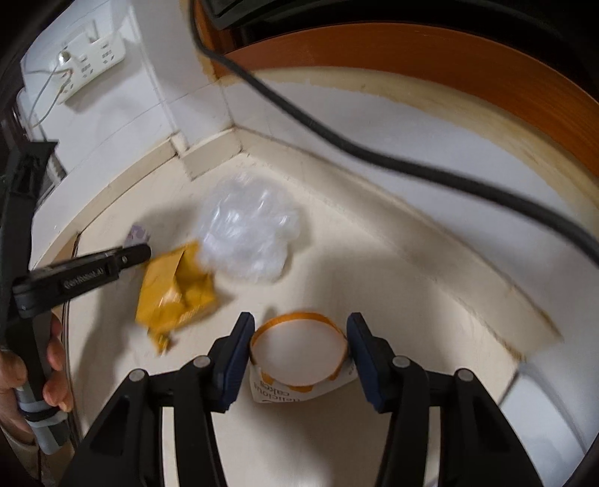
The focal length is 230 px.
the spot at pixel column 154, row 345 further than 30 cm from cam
no
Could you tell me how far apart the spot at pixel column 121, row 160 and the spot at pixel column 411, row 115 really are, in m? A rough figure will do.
about 0.47 m
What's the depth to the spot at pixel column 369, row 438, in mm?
about 93 mm
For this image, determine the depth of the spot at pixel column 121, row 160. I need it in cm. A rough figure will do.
about 31 cm
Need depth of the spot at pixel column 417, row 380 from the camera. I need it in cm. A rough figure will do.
about 6 cm
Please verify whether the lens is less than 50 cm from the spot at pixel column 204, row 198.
yes
